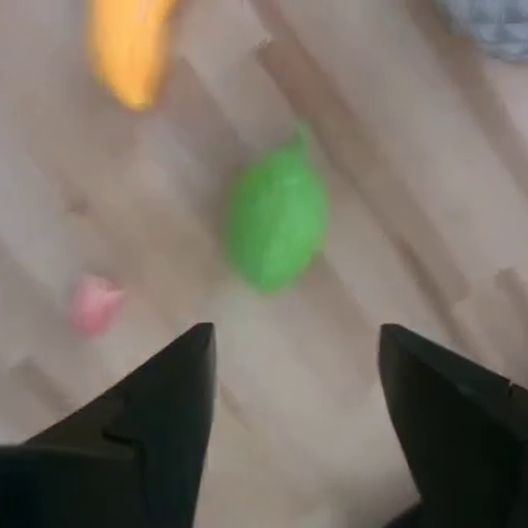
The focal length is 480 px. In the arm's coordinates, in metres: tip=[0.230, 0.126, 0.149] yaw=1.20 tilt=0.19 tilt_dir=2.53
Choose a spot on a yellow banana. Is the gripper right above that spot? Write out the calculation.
Yellow banana: pixel (132, 53)
Spot straight below the gripper: (275, 258)
Gap right in the image ≈ -0.065 m
Gap up in the image ≈ 0.093 m
Image right, in the arm's axes = (cos(yaw), sin(yaw)) = (cos(1.20), sin(1.20)) = (0.362, 0.932)
Image up, in the arm's axes = (-sin(yaw), cos(yaw)) = (-0.932, 0.362)
Move = gap right × image right + gap up × image up = -0.065 × (0.362, 0.932) + 0.093 × (-0.932, 0.362) = (-0.110, -0.027) m
Goal = tip + move = (0.230, 0.126) + (-0.110, -0.027) = (0.120, 0.099) m
Length of the move = √((-0.110)² + (-0.027)²) = 0.113 m
Lined up (within 0.02 m)? 0.113 ≥ 0.02, so no
